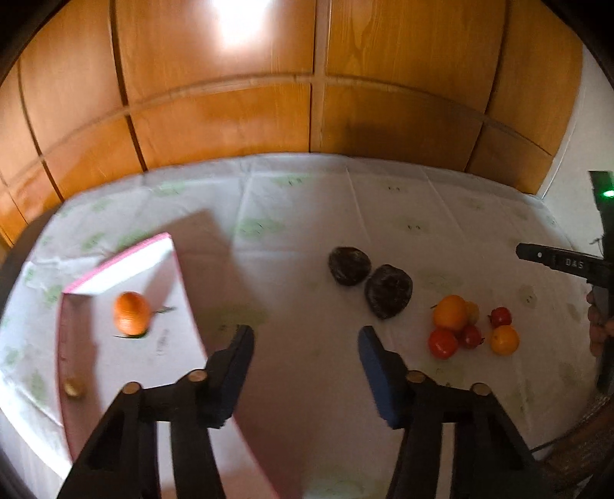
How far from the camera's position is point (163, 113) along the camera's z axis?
32.1 centimetres

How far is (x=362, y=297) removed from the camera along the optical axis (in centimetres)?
23.0

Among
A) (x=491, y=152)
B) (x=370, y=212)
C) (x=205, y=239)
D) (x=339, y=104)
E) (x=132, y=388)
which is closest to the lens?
(x=132, y=388)

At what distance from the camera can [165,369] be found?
0.17 meters

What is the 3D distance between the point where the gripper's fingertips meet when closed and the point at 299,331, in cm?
7.7

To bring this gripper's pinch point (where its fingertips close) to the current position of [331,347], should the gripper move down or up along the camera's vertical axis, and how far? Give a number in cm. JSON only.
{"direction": "down", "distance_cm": 3.5}

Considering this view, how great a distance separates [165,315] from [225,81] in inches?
15.14

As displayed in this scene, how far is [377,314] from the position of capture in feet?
0.68

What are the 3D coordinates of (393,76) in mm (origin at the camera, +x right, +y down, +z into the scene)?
(159, -342, 298)

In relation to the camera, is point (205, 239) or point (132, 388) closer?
point (132, 388)

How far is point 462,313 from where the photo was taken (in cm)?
18.7

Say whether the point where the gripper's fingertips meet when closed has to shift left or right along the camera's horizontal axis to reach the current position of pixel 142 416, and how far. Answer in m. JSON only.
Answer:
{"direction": "left", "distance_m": 0.054}

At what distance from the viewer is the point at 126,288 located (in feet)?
0.71

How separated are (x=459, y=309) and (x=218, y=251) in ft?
0.86

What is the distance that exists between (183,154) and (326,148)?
0.29 metres

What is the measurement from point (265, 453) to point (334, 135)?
1.592 feet

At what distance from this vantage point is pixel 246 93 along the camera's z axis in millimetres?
323

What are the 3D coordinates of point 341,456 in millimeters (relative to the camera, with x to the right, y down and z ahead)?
(28, 144, 136)

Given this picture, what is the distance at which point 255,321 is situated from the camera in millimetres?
207

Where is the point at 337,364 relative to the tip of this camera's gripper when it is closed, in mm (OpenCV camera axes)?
(28, 47, 56)

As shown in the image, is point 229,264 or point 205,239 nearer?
point 229,264

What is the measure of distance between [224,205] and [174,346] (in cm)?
20.5

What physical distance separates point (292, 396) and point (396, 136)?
18.71 inches

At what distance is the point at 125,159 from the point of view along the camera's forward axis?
376 millimetres

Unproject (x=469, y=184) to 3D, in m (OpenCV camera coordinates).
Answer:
(0.365, -0.184, 0.408)

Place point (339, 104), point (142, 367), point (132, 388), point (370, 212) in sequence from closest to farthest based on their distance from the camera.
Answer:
point (132, 388)
point (142, 367)
point (370, 212)
point (339, 104)

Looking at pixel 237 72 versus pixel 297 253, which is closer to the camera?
pixel 297 253
